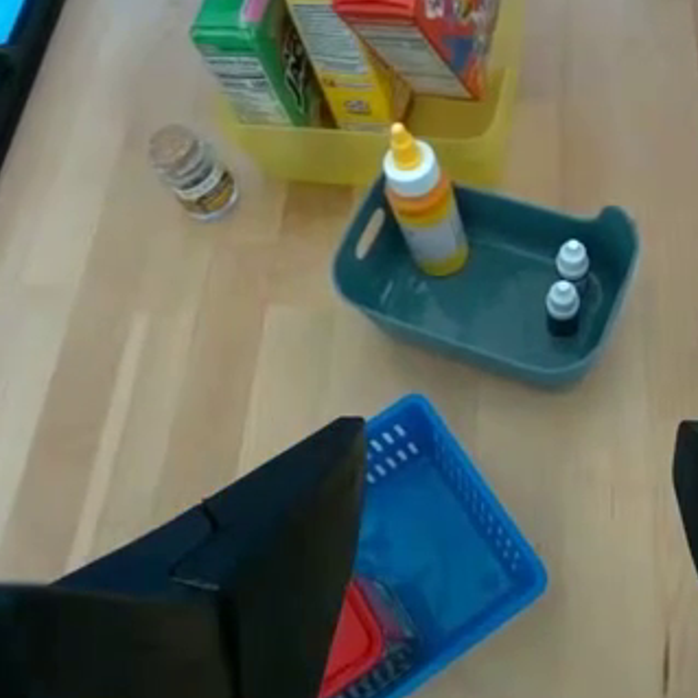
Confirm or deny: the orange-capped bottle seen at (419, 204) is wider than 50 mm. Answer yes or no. no
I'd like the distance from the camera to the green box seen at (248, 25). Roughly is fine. Somewhere near 39 cm.
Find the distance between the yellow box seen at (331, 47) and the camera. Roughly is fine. About 42 cm.
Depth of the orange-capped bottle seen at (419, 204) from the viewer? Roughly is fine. Somewhere near 38 cm.
